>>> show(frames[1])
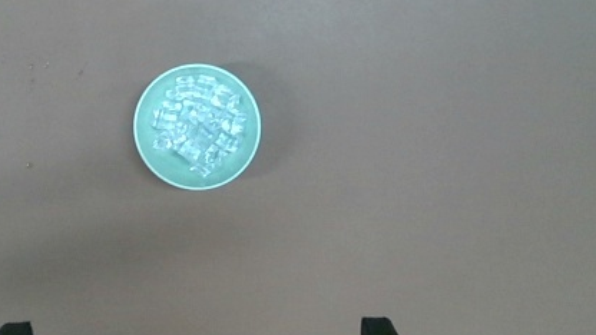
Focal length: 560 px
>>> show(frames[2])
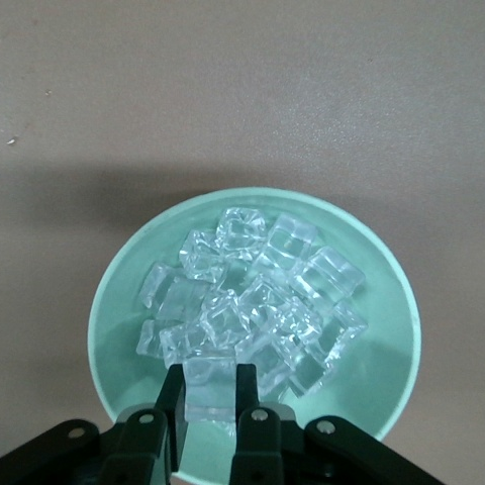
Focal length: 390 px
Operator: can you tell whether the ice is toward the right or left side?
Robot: right
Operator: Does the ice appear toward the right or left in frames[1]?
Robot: left
